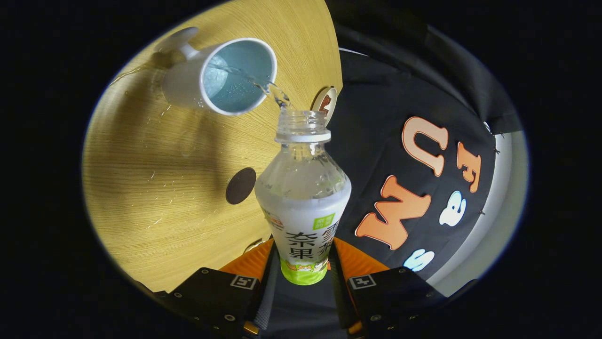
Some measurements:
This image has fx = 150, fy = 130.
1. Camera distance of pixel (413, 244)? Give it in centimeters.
58.7cm
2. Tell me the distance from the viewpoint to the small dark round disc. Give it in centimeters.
35.2cm
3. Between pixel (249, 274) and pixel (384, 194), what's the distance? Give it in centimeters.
68.3cm
